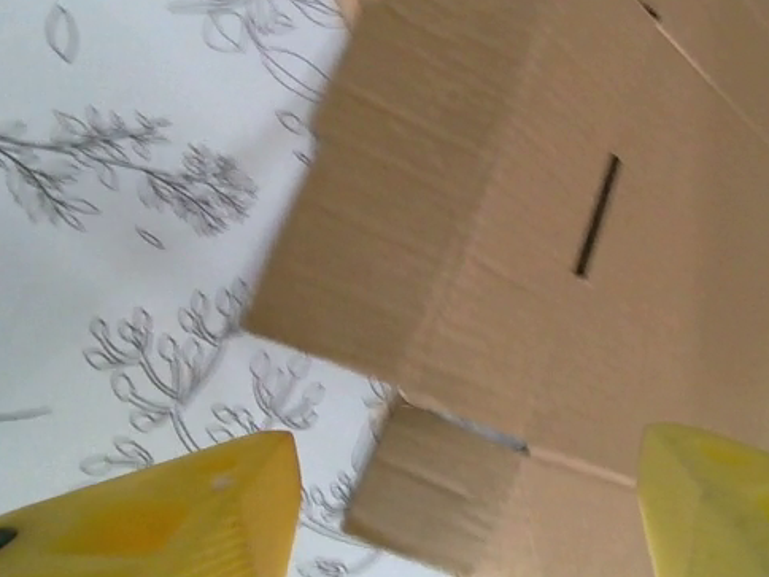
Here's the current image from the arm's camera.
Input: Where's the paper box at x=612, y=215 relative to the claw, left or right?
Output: right
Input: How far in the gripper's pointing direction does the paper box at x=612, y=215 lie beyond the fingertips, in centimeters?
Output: 10.4
